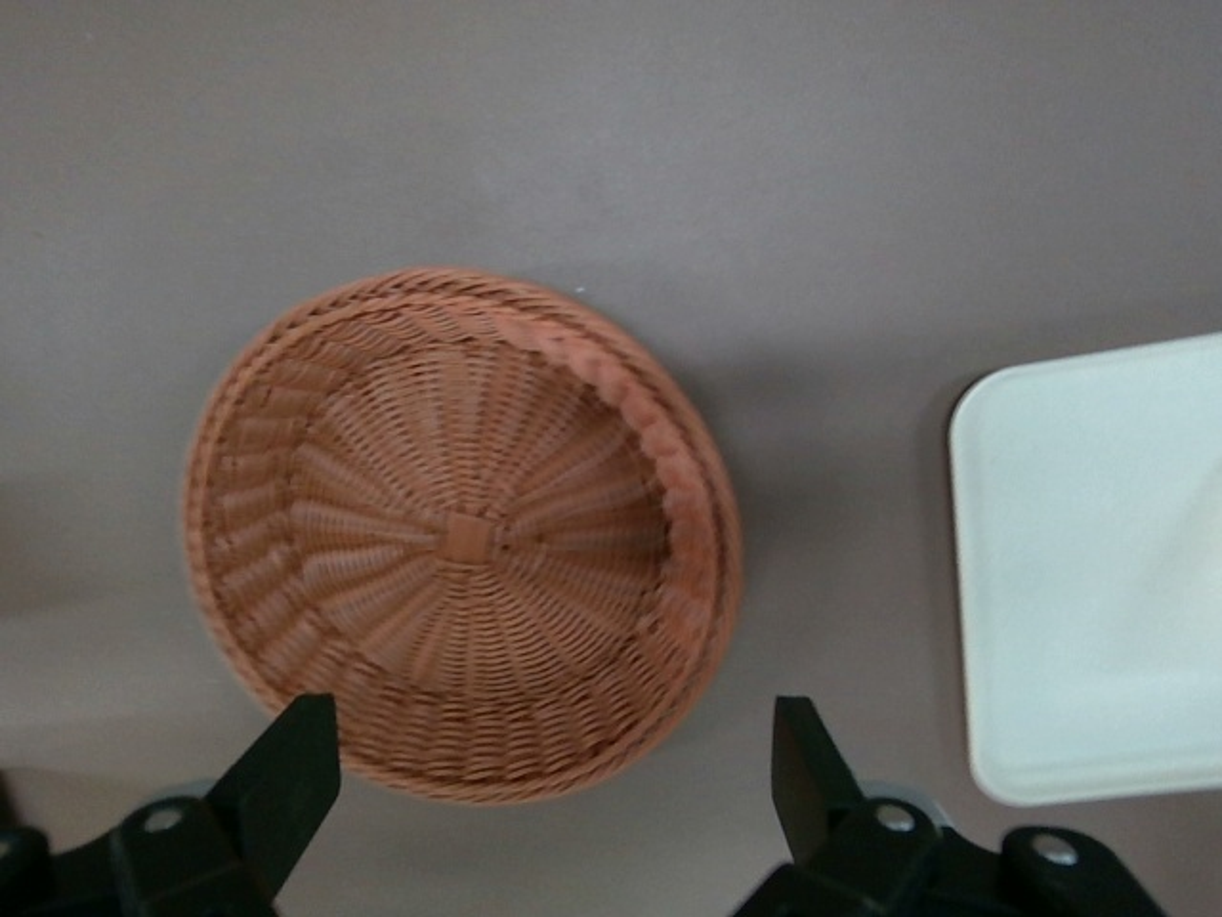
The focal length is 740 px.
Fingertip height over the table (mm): 260
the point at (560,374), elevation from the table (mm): 16
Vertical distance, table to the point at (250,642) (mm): 47
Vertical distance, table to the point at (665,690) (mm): 50
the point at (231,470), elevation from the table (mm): 42
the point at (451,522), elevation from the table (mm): 16
